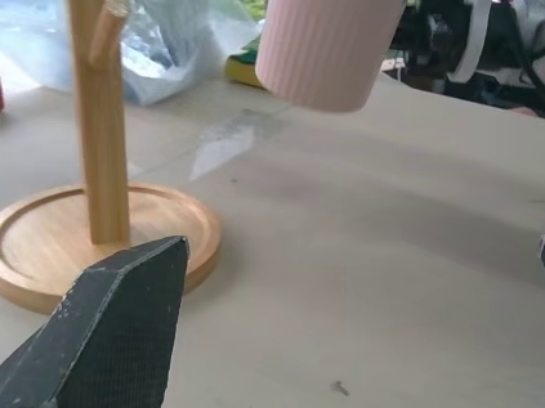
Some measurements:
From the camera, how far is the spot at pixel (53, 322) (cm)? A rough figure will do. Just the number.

7

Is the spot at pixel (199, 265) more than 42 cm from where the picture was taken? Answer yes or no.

no

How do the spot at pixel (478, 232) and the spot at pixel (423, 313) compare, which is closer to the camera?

spot at pixel (423, 313)

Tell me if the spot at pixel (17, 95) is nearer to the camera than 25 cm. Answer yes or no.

no

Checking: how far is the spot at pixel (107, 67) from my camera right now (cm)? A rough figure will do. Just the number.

24

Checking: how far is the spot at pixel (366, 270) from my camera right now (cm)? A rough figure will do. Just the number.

31

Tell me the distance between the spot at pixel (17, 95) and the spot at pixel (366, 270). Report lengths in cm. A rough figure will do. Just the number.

45

